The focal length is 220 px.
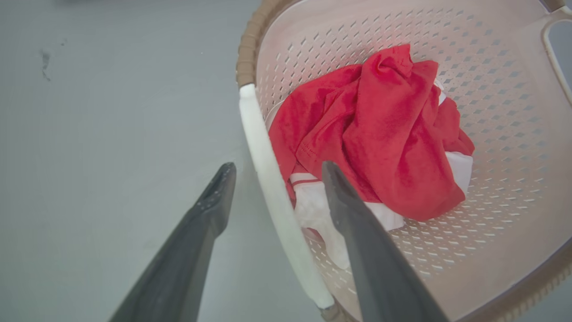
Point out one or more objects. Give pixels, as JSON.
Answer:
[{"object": "handle", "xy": [264, 148]}]

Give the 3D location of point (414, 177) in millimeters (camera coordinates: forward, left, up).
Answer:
(228, -136, -25)

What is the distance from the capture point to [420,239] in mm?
215

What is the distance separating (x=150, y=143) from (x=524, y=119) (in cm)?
46.3

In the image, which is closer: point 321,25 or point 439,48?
point 321,25

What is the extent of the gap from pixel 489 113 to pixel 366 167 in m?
0.197

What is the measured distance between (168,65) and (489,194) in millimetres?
443

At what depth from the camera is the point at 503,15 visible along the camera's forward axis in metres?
0.219

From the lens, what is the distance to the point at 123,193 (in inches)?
10.82

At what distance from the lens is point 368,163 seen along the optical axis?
8.82 inches

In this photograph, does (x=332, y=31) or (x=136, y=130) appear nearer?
(x=332, y=31)

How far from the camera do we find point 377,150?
22.2 cm

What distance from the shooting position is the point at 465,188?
0.838 feet

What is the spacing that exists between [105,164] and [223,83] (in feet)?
0.625

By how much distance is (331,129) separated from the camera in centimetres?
24.1

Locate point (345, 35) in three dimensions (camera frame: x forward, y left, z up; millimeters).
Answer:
(228, -63, 126)

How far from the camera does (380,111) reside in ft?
0.759
